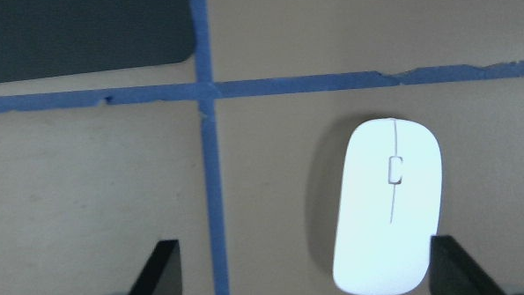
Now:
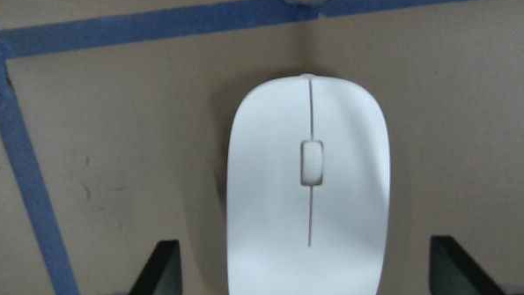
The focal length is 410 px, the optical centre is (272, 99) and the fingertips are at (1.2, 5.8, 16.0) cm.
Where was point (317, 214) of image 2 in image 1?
[397, 202]
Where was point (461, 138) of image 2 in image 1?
[485, 165]
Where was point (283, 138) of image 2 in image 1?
[378, 154]
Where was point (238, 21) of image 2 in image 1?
[352, 84]
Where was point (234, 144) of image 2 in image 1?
[348, 156]
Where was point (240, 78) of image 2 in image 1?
[350, 118]
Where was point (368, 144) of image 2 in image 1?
[429, 163]
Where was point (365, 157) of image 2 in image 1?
[427, 170]
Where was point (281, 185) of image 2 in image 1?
[375, 182]
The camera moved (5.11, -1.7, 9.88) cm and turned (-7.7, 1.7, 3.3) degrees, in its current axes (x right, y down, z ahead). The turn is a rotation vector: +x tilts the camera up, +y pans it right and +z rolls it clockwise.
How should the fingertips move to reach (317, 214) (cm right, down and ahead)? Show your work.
Match in image 1: (397, 202)
Lens distortion: small
Corrected for the turn = (397, 202) rotated by (7.7, -1.7, -3.3) degrees = (385, 138)
Shift in y = 138 − 214 = -76 px
Pixels from centre = 138 − 99 = 39 px
Depth = (focal length × move down − pixels from centre × move ahead) / shift = (410 × (-1.7) − 39 × 9.88) / (-76) = (-697 − 385.32) / (-76) = -1082.32 / (-76) = 14.2 cm
Right of the camera = (x − centre x) × depth / focal length = (317 − 272) × 14.2 / 410 = 1.6 cm
Down from the camera = (y − centre y) × depth / focal length = (214 − 99) × 14.2 / 410 = 4.0 cm
Offset = (right, down, depth) − fingertips = (1.6, 4.0, 14.2) − (1.2, 5.8, 16.0) = (0.4, -1.8, -1.8) cm
If I closed now, would that point be between the fingertips? no
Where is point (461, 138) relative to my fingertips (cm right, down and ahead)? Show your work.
Match in image 1: (485, 165)
Lens distortion: small
Corrected for the turn = (485, 165) rotated by (7.7, -1.7, -3.3) degrees = (469, 97)
Shift in y = 97 − 138 = -41 px
Pixels from centre = 97 − 99 = -2 px
Depth = (focal length × move down − pixels from centre × move ahead) / shift = (410 × (-1.7) − (-2) × 9.88) / (-41) = (-697 − (-19.76)) / (-41) = -677.24 / (-41) = 16.5 cm
Right of the camera = (x − centre x) × depth / focal length = (461 − 272) × 16.5 / 410 = 7.6 cm
Down from the camera = (y − centre y) × depth / focal length = (138 − 99) × 16.5 / 410 = 1.6 cm
Offset = (right, down, depth) − fingertips = (7.6, 1.6, 16.5) − (1.2, 5.8, 16.0) = (6.4, -4.2, 0.5) cm
If I closed now, would that point be between the fingertips? no
